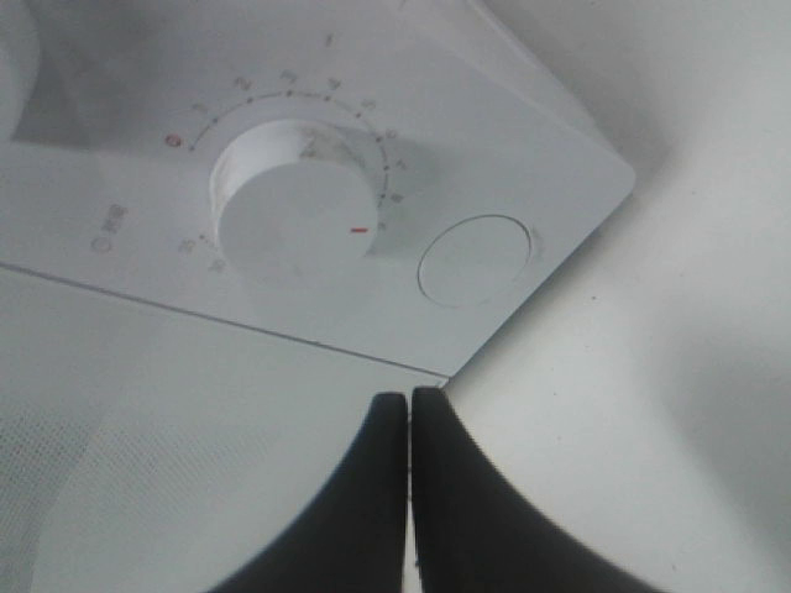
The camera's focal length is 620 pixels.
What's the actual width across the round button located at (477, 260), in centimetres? 3.4 cm
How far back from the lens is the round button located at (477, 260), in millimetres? 184 mm
